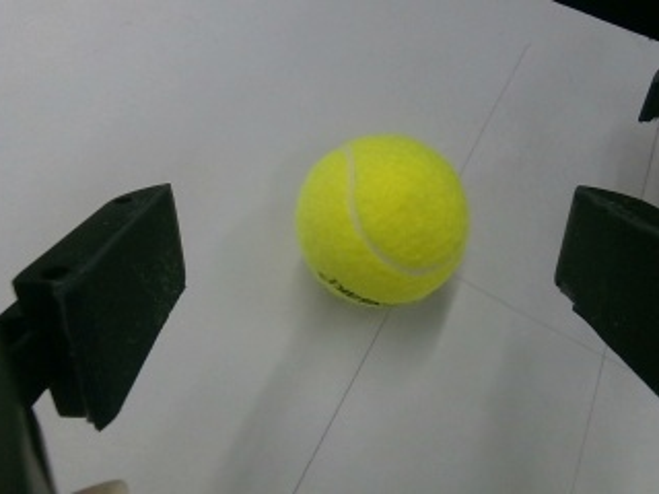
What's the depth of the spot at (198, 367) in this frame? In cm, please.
17.5 centimeters.
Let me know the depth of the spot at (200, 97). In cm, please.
24.3 centimeters.
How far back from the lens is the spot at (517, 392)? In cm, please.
18.2 centimeters.
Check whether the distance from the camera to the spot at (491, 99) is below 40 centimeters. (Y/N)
Y.
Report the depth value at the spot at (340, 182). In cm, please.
15.0 centimeters.
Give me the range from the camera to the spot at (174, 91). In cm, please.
24.4 centimeters.
